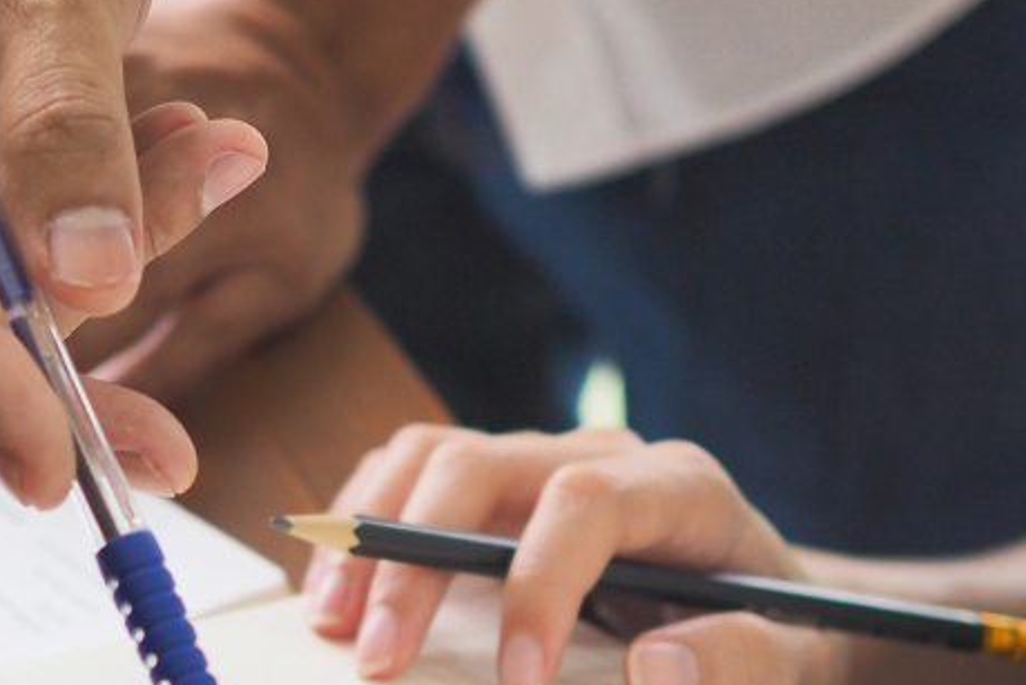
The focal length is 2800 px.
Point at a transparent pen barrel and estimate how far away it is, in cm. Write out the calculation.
Position in the image: (81, 427)
Endpoints: (32, 302), (123, 532)
Span in the image = sqrt((123 - 32)**2 + (532 - 302)**2) = 247 px
Physical span ~ 4.2 cm
Depth = focal length * physical span / span in the image = 2800 * 4.2 / 247 = 47.6 cm
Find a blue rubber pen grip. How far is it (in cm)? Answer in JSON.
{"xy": [159, 625], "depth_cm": 45.1}
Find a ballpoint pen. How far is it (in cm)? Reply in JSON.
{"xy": [94, 454], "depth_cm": 47.1}
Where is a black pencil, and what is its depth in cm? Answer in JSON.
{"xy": [688, 590], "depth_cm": 55.1}
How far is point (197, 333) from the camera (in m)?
0.674
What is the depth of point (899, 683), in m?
0.692
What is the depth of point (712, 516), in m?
0.561
